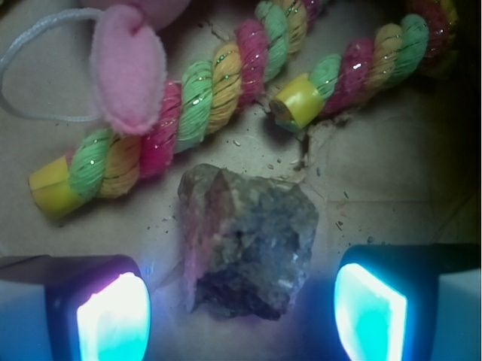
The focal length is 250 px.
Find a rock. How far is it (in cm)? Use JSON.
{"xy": [245, 244], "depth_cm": 4.7}
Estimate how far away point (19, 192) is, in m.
0.06
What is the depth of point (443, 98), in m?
0.09
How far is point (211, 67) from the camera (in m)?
0.06
